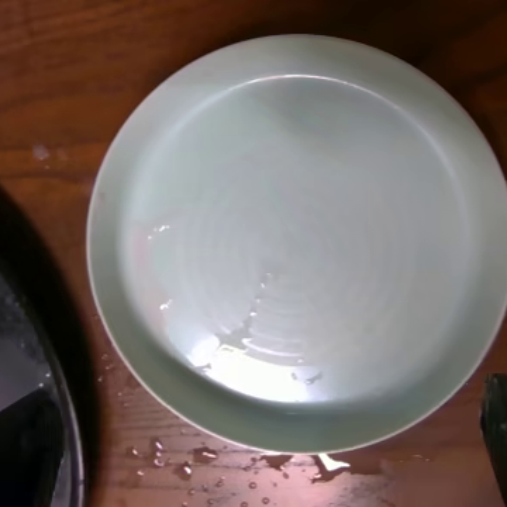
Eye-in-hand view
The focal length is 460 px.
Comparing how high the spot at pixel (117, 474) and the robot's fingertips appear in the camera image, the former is lower.
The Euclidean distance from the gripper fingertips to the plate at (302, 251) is 13.6 centimeters.
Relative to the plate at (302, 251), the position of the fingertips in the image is lower.
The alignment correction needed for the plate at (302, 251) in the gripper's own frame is 2.0 centimeters to the right and 2.2 centimeters down.
